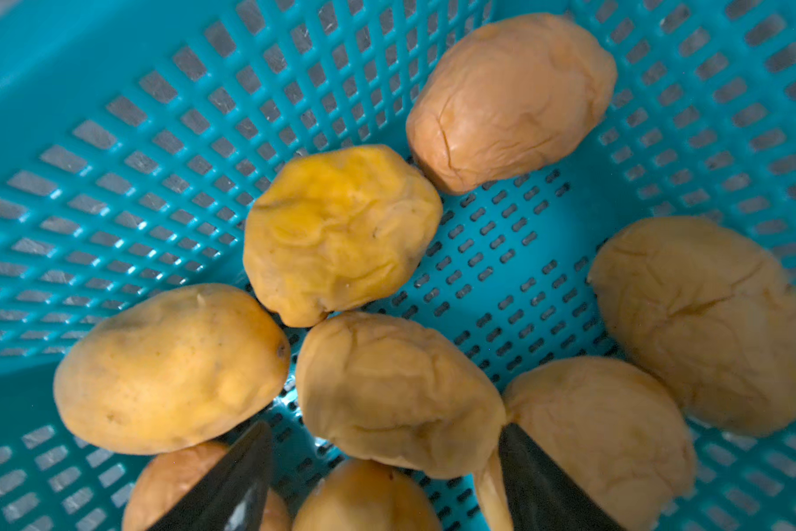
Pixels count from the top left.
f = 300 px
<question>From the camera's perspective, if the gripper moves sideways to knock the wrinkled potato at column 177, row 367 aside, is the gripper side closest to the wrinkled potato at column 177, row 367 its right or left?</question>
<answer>left</answer>
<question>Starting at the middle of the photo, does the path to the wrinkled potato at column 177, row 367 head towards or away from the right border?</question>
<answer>away from</answer>
